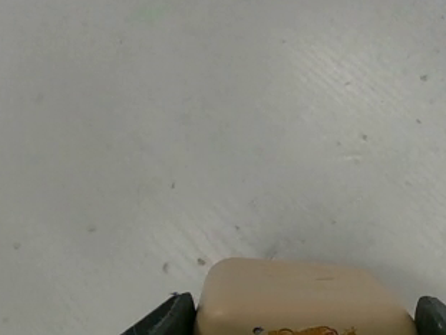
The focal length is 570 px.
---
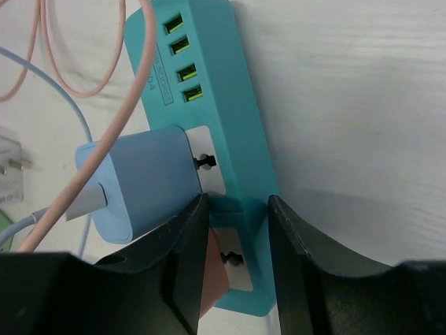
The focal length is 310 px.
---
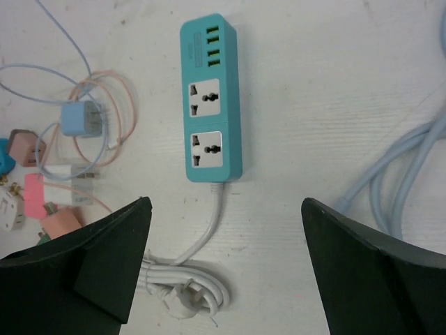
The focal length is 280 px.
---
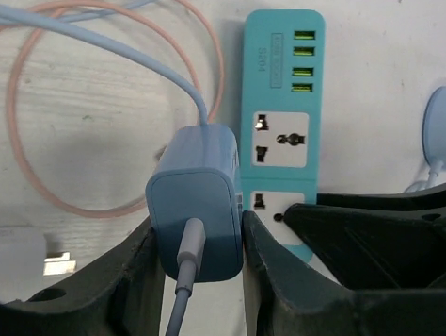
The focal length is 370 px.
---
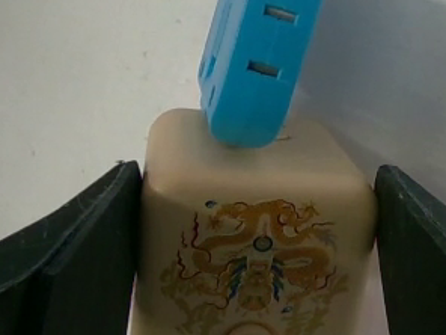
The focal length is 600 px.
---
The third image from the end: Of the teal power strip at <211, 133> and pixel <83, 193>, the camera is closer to the teal power strip at <211, 133>.
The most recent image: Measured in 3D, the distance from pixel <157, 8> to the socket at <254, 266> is 5.2 in.
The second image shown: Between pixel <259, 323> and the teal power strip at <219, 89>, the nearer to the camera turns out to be the teal power strip at <219, 89>.
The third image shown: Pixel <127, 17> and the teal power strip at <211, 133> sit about 7.9 in from each other.
